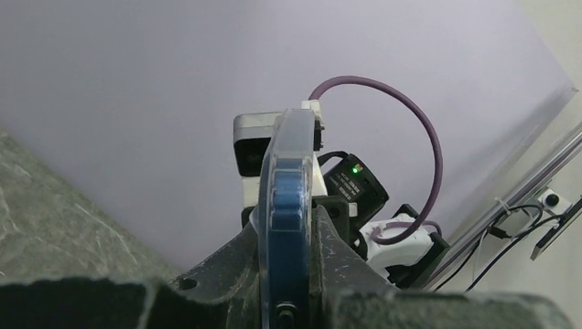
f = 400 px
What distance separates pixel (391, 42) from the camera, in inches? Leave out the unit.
30.5
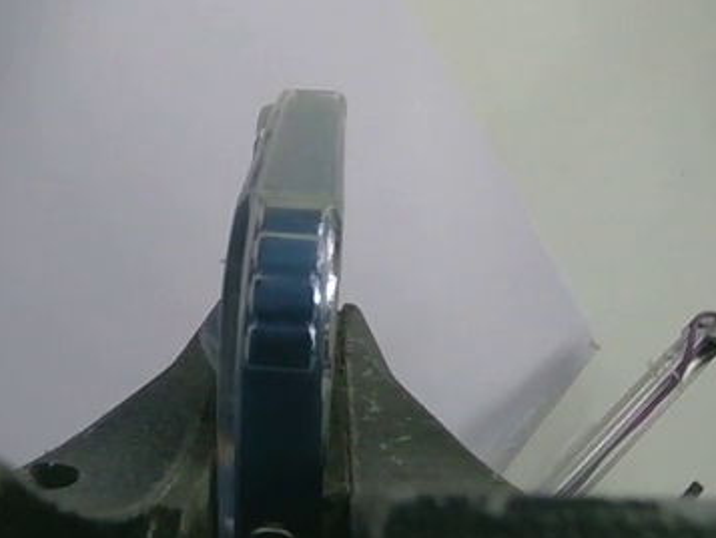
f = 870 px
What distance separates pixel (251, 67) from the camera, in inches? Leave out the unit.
31.6
